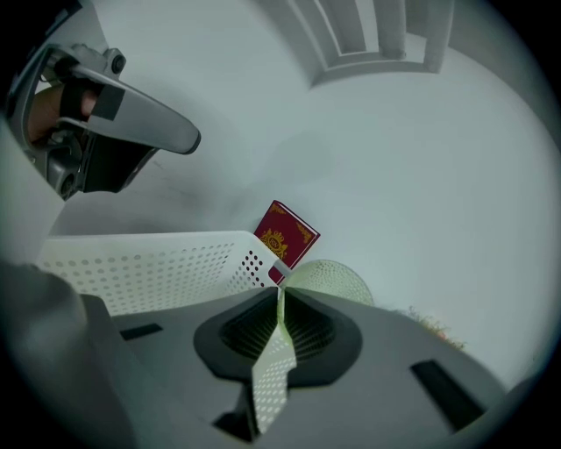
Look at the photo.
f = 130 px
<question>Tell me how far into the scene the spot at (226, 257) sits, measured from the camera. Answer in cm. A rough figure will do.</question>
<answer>25 cm</answer>
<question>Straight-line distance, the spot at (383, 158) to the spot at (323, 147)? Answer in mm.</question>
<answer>213 mm</answer>
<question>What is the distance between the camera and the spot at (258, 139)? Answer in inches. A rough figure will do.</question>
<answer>20 in</answer>
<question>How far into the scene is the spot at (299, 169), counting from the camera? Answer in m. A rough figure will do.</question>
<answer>0.48 m</answer>
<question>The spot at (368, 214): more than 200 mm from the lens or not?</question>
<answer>yes</answer>
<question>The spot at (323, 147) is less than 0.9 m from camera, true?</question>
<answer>yes</answer>
